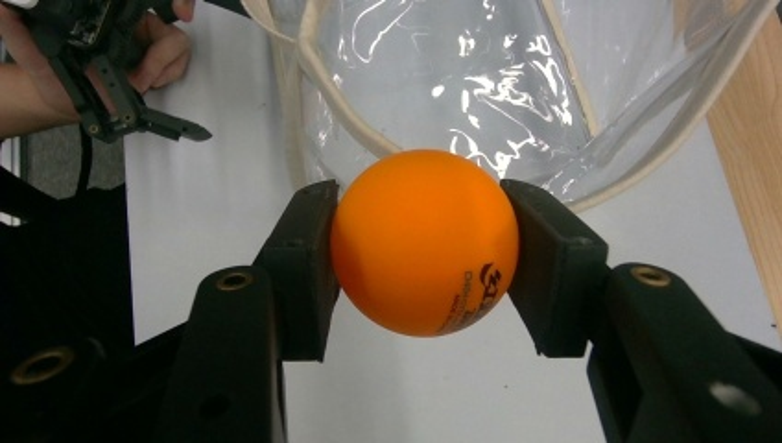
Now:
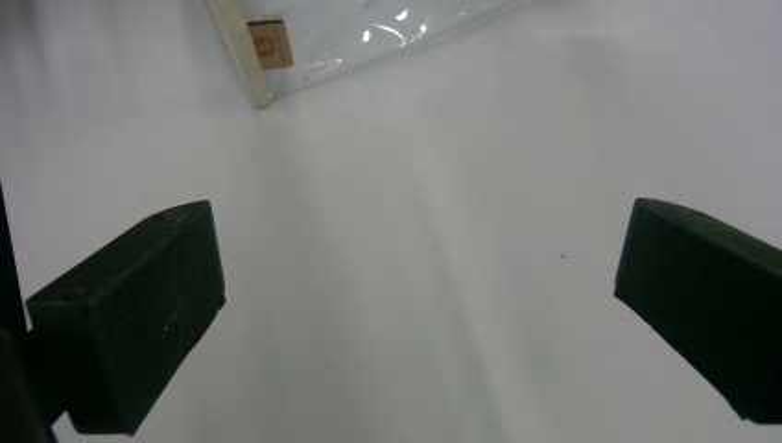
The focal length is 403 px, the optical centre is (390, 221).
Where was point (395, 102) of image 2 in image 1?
hidden
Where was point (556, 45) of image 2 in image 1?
hidden
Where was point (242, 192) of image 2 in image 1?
hidden
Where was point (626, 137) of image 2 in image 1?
hidden
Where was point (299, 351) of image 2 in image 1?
[312, 412]
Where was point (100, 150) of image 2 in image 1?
[198, 237]
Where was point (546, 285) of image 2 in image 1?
[490, 404]
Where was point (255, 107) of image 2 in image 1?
hidden
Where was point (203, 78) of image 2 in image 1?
[277, 197]
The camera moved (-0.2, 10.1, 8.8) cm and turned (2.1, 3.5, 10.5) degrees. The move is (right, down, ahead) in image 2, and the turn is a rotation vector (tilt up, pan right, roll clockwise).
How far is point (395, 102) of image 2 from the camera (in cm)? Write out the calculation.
In image 1: hidden, so can't triangulate
Depth by eye ≈ 23.9 cm
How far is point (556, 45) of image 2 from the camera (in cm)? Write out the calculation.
In image 1: hidden, so can't triangulate
Depth by eye ≈ 24.2 cm
